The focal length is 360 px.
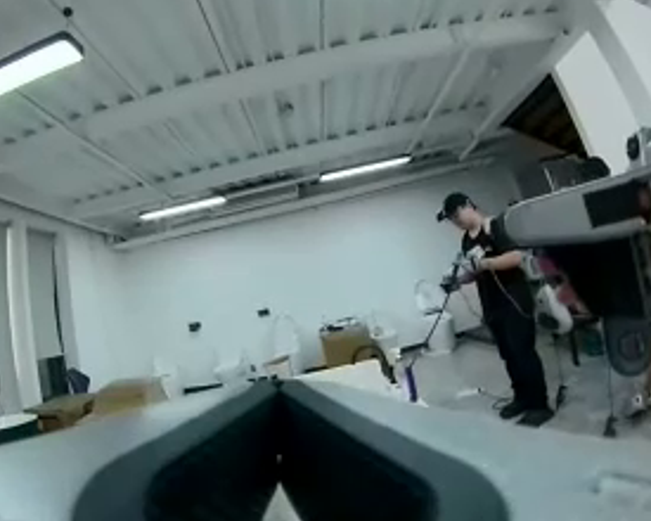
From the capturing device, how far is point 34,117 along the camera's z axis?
2.108 meters

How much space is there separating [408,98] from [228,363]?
4078mm

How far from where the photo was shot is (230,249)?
16.006 feet

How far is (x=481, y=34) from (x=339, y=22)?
120.0 centimetres

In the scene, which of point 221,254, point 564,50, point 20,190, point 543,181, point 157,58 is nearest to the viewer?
point 157,58

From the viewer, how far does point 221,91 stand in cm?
235.3

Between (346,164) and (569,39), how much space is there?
112.00 inches

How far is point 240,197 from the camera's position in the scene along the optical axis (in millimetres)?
4678

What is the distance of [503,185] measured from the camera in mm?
5130

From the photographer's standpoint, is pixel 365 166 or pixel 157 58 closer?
pixel 157 58

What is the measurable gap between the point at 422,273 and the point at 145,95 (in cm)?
416.7

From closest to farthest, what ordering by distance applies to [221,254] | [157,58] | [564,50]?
[157,58] < [564,50] < [221,254]

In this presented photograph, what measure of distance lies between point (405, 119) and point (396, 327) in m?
2.801

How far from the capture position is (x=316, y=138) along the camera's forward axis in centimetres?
403.4

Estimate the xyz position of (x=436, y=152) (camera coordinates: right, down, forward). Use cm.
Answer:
(162.8, -149.7, 496.1)

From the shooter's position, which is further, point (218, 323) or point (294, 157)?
point (218, 323)

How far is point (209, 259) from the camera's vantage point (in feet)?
15.952

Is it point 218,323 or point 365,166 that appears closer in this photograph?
point 365,166

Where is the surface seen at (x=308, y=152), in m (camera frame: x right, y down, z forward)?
(-0.176, -1.264, 4.083)

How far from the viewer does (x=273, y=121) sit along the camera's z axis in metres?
3.362

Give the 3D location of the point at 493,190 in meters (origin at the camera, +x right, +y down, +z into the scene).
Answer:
(2.509, -0.963, 5.126)

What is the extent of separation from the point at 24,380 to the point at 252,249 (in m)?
3.226

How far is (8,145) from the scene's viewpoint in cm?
228.6
